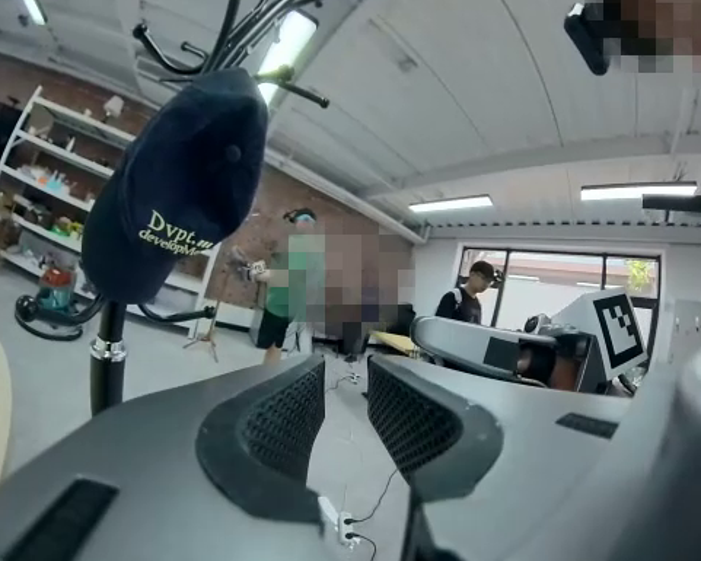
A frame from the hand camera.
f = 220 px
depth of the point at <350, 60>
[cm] 129.0 centimeters
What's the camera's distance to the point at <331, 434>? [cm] 171.9 centimeters
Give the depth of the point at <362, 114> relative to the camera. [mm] 1944 millimeters
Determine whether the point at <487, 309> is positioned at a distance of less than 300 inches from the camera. yes
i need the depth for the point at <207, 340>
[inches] 89.0 inches
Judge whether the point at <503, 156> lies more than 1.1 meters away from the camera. yes
